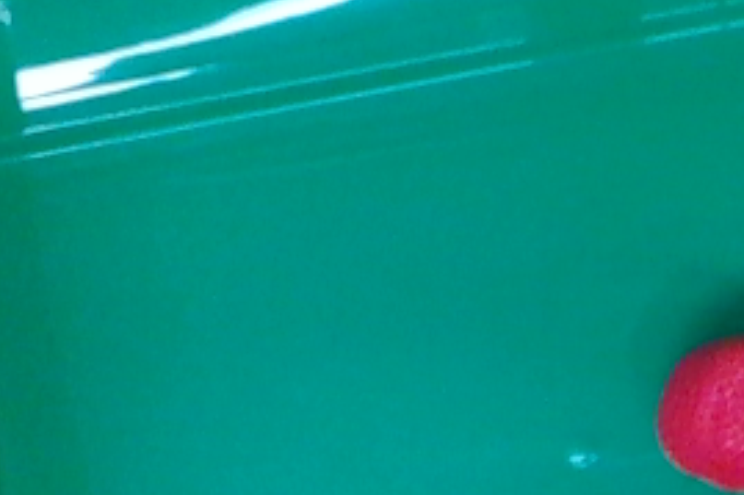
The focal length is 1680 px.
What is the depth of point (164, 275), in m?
0.56
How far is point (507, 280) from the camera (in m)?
0.56
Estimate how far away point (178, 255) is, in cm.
55.9
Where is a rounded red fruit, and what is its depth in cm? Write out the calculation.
Location: (742, 396)
Opposite edges: (739, 338), (739, 490)
Apparent size = 490 - 338 = 152 px
Real size ≈ 4.8 cm
Distance = focal length · real size / apparent size = 1680 · 4.8 / 152 = 53.1 cm
